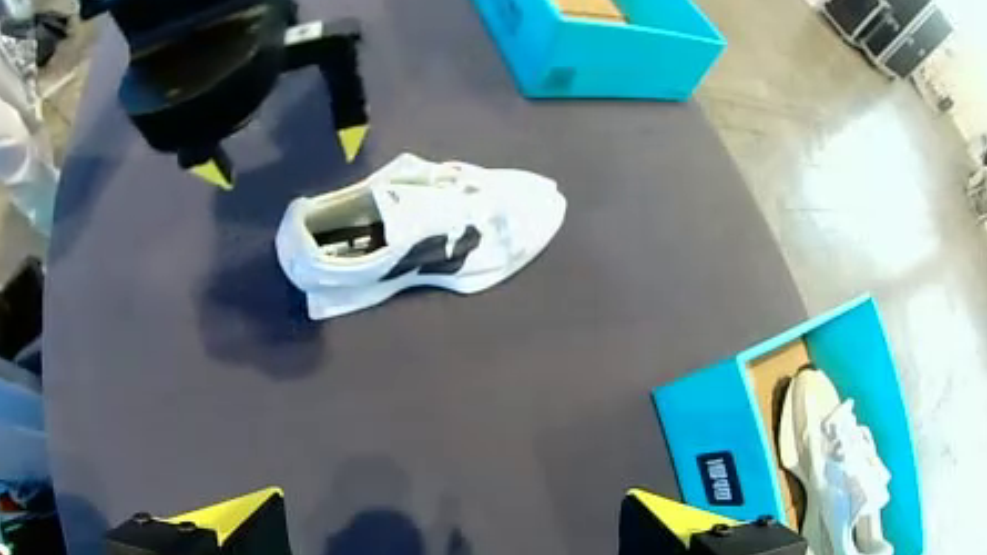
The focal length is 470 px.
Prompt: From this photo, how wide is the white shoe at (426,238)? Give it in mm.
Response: Looks like 130 millimetres.

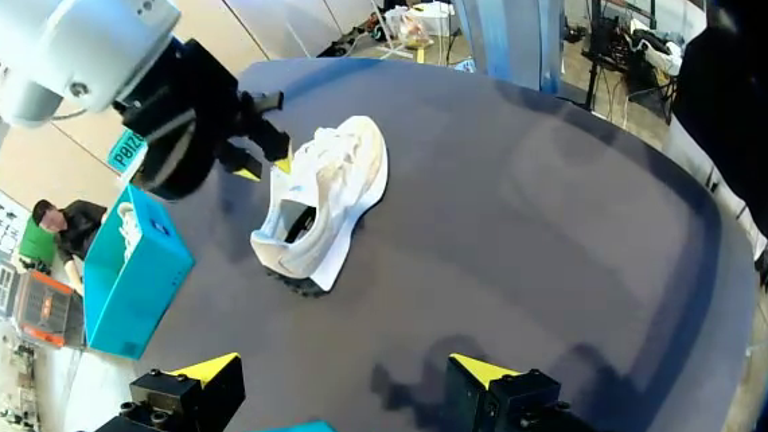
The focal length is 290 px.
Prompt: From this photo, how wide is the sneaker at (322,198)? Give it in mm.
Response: Looks like 138 millimetres.

